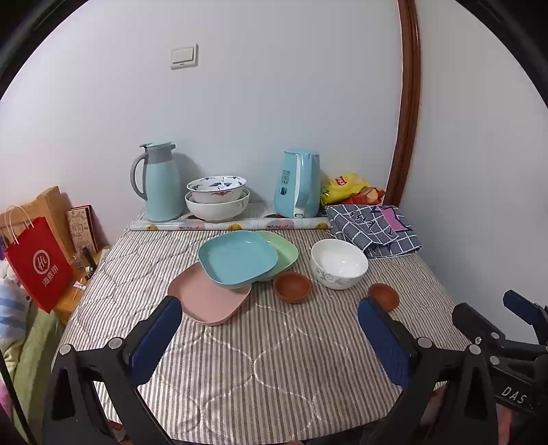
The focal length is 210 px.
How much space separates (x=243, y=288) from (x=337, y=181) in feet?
1.644

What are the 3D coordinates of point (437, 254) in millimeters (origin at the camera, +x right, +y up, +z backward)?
(567, -55, -548)

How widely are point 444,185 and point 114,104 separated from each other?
1.145m

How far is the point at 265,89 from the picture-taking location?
541mm

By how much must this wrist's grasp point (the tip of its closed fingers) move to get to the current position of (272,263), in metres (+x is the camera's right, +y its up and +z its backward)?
(0.002, -0.013, -0.255)

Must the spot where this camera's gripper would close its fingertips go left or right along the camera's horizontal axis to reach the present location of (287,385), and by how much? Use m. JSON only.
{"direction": "right", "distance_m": 0.024}

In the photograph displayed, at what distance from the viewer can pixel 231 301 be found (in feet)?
1.188

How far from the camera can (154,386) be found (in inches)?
8.53

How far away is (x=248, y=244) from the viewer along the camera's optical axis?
0.445m

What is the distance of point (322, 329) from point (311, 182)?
0.399m

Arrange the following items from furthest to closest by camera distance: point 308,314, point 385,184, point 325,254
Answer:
point 385,184 → point 325,254 → point 308,314

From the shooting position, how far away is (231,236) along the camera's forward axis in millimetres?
449

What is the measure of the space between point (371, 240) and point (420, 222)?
0.366 metres

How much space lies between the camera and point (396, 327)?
7.6cm

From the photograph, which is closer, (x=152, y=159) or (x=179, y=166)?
(x=152, y=159)

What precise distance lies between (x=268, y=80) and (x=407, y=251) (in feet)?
2.167

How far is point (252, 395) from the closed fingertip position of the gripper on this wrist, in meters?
0.211

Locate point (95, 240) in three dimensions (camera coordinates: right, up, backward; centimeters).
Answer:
(-76.9, -1.1, -68.2)

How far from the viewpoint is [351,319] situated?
0.346 meters

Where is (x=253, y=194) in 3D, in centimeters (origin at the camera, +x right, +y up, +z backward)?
(-6.3, 15.4, -73.3)

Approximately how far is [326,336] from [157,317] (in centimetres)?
30.7

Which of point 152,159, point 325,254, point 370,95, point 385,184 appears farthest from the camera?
point 385,184

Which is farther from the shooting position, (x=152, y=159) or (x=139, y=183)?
(x=139, y=183)

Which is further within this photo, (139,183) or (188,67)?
(139,183)

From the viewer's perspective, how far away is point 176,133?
22.76 inches

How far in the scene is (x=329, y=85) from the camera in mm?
545

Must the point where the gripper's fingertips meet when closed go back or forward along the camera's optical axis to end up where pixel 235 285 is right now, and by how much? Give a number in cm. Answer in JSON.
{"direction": "forward", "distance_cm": 21.0}
